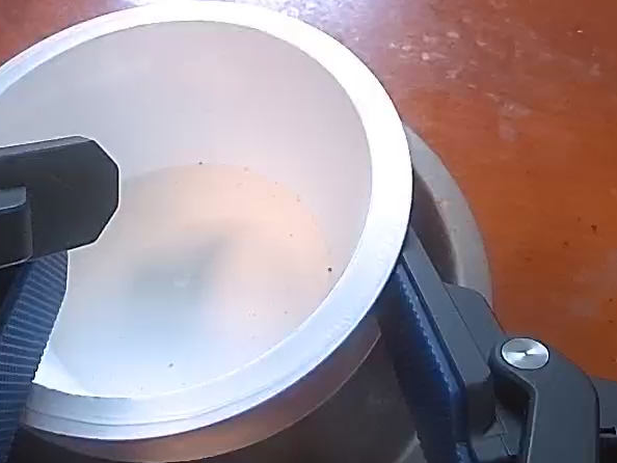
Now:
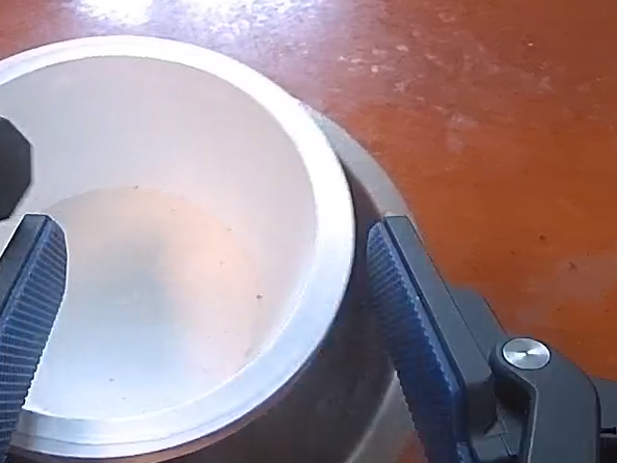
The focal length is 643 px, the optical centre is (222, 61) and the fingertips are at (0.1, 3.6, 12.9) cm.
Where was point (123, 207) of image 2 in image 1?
[183, 184]
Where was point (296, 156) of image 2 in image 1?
[360, 129]
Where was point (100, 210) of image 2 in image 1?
[159, 190]
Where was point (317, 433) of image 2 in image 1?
[369, 425]
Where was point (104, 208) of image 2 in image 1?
[163, 187]
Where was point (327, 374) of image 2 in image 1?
[381, 367]
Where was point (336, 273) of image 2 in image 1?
[383, 253]
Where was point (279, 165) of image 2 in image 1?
[347, 135]
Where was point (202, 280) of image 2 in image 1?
[266, 255]
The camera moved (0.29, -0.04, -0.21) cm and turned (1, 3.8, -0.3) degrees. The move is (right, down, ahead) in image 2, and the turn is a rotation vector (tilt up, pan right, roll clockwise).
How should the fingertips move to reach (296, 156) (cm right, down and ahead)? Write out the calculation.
Same point in image 1: (360, 129)
Lens distortion: too large to triangulate
Depth by eye ≈ 14.3 cm
Right of the camera = (x - centre x) × depth / focal length = (296 - 222) × 14.3 / 643 = 1.6 cm
Down from the camera = (y - centre y) × depth / focal length = (156 - 61) × 14.3 / 643 = 2.1 cm
Offset = (right, down, depth) - fingertips = (1.6, 2.1, 14.3) - (0.1, 3.6, 12.9) = (1.5, -1.5, 1.4) cm
Between the fingers? no
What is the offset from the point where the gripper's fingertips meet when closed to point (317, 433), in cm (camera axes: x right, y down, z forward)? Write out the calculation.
Same point in image 1: (369, 425)
Lens distortion: too large to triangulate
Depth by eye ≈ 11.2 cm
Right of the camera ≈ 1.9 cm
Down from the camera ≈ 7.4 cm
Offset = (right, down, depth) - fingertips = (1.9, 7.4, 11.2) - (0.1, 3.6, 12.9) = (1.8, 3.8, -1.7) cm
Between the fingers? no
